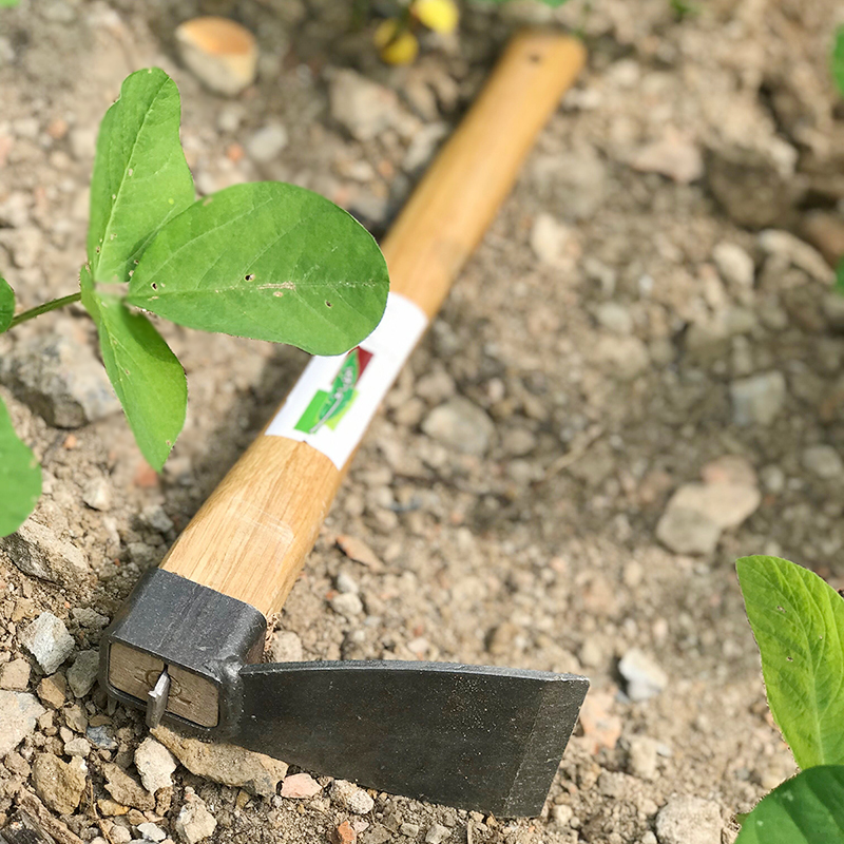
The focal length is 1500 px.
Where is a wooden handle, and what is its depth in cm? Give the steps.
Pixel: (424, 272)
Edge pixels: (217, 589), (559, 36)
Size in pixels = sqrt((559 - 217)^2 + (589 - 36)^2) = 650 px
True size ≈ 28.5 cm
Distance from the camera = focal length * true size / size in pixels = 1500 * 28.5 / 650 = 65.8 cm
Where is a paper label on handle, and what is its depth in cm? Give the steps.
Pixel: (350, 386)
Edge pixels: (300, 441), (420, 308)
Size in pixels = sqrt((420 - 300)^2 + (441 - 308)^2) = 179 px
True size ≈ 7.2 cm
Distance from the camera = focal length * true size / size in pixels = 1500 * 7.2 / 179 = 60.3 cm
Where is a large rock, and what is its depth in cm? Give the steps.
Pixel: (225, 763)
Edge pixels: (152, 733), (283, 779)
Size in pixels = sqrt((283 - 152)^2 + (779 - 733)^2) = 139 px
True size ≈ 4.9 cm
Distance from the camera = focal length * true size / size in pixels = 1500 * 4.9 / 139 = 52.9 cm
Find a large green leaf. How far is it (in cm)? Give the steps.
Pixel: (266, 268)
Edge pixels: (141, 257), (388, 281)
Size in pixels = sqrt((388 - 141)^2 + (281 - 257)^2) = 248 px
True size ≈ 8.5 cm
Distance from the camera = focal length * true size / size in pixels = 1500 * 8.5 / 248 = 51.4 cm
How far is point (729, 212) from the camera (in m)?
0.757
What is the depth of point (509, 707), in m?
0.511
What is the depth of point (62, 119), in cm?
67.4
